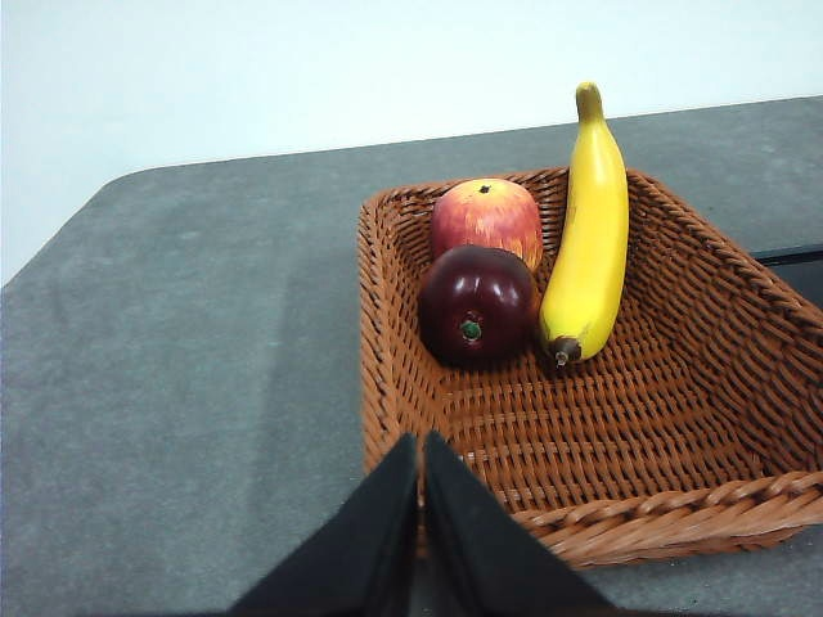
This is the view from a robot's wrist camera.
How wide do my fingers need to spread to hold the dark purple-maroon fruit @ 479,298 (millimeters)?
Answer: 62
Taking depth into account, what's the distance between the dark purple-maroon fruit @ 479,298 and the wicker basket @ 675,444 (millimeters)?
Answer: 112
